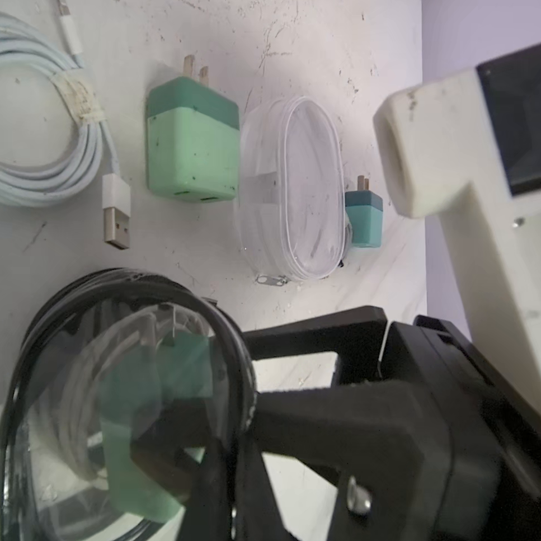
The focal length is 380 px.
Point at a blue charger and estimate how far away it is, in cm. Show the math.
Position in the image: (365, 219)
Opposite edges: (362, 176), (365, 247)
Span in pixels = sqrt((365 - 362)^2 + (247 - 176)^2) = 71 px
Physical span ≈ 6.6 cm
Depth = focal length * physical span / span in pixels = 380 * 6.6 / 71 = 35.3 cm
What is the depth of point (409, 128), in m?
0.092
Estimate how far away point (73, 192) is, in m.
0.136
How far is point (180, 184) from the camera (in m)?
0.162
